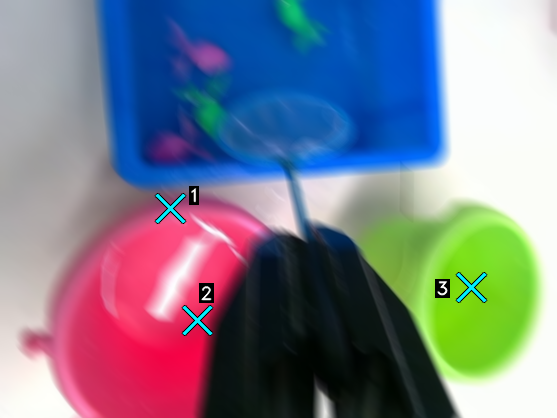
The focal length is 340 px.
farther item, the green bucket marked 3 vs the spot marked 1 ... green bucket marked 3
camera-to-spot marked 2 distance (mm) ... 230
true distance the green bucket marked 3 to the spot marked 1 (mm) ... 233
